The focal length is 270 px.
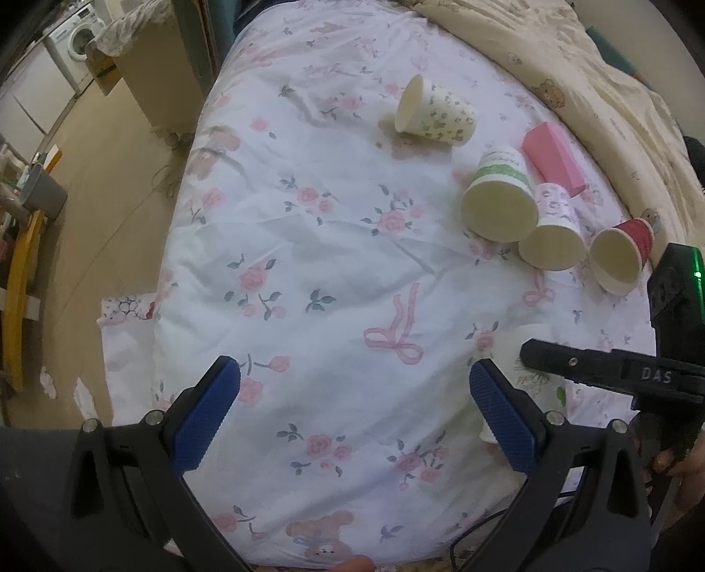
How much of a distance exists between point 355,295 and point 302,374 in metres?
0.071

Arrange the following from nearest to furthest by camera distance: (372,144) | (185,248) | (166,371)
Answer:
1. (166,371)
2. (185,248)
3. (372,144)

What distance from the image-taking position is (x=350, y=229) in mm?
220

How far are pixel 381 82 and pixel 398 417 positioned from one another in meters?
0.367

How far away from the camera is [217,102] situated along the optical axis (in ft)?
0.734

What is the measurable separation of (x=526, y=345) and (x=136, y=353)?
0.646 m

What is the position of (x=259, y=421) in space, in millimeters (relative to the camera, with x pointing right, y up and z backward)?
(-65, -96, -161)

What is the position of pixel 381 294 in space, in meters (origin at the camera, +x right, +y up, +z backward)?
(0.021, -0.009, -0.209)

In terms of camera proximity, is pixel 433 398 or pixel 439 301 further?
pixel 439 301

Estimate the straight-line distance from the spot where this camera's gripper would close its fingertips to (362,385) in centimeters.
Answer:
6.7

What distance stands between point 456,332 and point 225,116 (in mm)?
301

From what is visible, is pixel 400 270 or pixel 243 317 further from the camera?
pixel 400 270

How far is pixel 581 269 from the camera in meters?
0.250

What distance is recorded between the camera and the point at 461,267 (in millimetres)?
226

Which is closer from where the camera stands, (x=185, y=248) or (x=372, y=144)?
(x=185, y=248)

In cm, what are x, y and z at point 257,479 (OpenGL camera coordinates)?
(-6.9, -14.0, -14.6)

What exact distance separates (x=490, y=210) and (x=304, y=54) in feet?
1.015

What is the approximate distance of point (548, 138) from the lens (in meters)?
0.241

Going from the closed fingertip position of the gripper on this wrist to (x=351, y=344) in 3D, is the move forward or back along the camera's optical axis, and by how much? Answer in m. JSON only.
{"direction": "forward", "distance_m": 0.063}

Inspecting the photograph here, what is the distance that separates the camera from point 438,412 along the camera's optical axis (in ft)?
0.620

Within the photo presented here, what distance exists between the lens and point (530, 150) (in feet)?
0.904

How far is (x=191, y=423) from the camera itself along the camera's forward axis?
0.065 metres

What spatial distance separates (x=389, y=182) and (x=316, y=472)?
0.249 meters

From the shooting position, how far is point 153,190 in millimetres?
699

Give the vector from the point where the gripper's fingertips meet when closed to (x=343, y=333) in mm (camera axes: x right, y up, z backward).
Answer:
(-8, -2, -65)

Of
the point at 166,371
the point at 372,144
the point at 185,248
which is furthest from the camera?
the point at 372,144

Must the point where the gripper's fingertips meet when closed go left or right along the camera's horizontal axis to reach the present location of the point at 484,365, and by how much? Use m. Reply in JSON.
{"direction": "right", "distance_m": 0.052}
